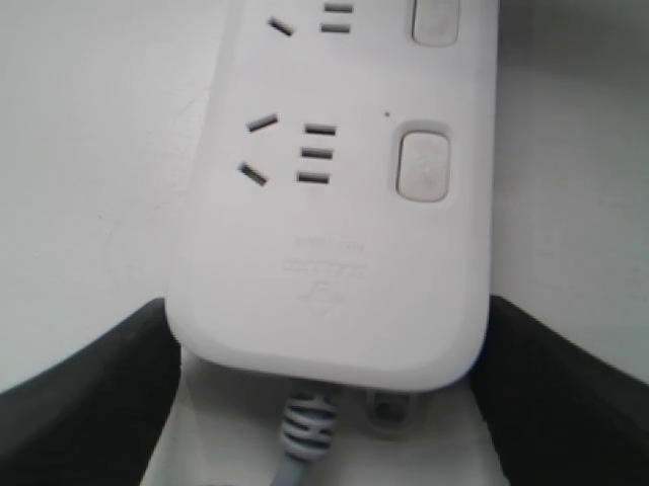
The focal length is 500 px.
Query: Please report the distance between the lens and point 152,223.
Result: Approximately 14.5 cm
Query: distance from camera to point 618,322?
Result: Approximately 13.1 cm
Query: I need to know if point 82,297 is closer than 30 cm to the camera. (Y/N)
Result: Y
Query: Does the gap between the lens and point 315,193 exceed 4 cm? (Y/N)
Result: Y
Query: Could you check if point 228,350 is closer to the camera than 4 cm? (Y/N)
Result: N
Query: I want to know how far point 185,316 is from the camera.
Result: Approximately 9.9 cm
